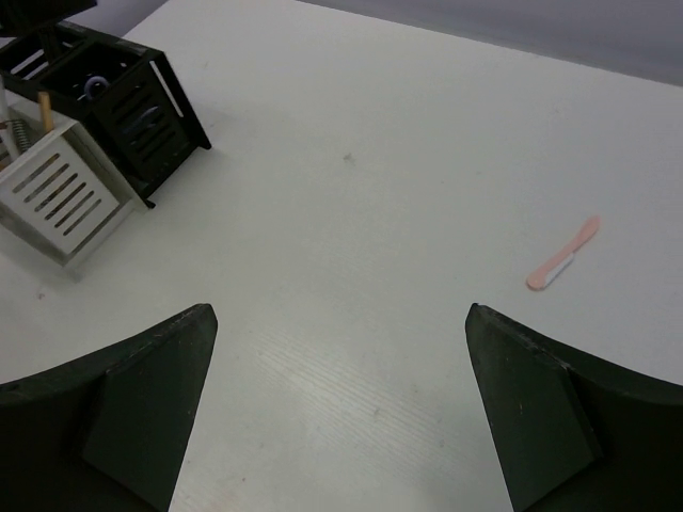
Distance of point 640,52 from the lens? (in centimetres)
around 49.8 centimetres
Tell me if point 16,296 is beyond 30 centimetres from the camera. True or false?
true
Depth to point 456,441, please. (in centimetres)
around 31.1 centimetres
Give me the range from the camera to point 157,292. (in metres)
around 0.412 metres
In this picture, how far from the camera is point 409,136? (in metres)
around 0.477 metres
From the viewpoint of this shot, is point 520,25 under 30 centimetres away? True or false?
false
